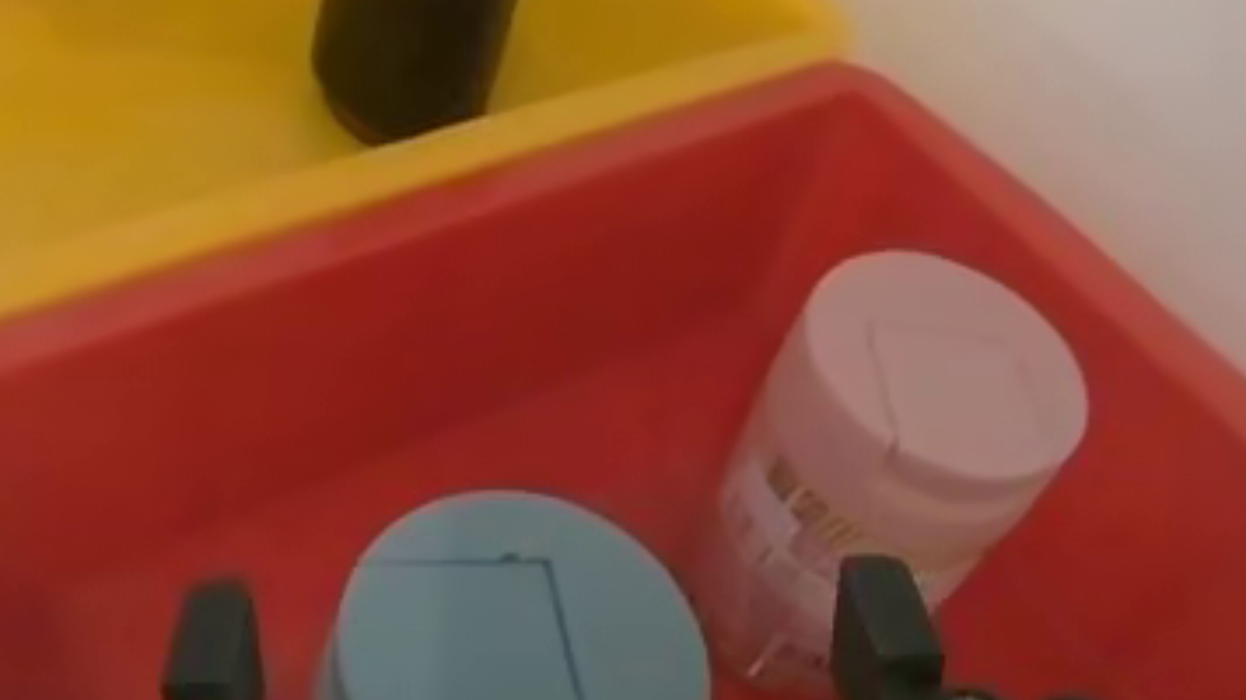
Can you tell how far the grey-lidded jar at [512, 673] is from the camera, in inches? 6.8 inches
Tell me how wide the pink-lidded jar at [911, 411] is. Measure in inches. 1.8 inches
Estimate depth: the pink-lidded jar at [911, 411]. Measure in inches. 8.6 inches
